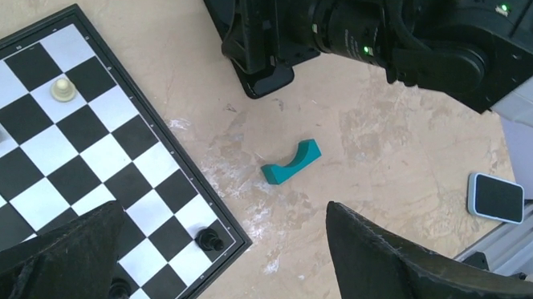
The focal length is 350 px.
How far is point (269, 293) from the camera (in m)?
0.431
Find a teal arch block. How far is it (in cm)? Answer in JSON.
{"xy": [276, 172], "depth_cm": 41.8}
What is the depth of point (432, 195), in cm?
56.7
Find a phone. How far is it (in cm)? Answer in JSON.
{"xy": [496, 194], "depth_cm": 62.3}
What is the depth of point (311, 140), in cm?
44.2
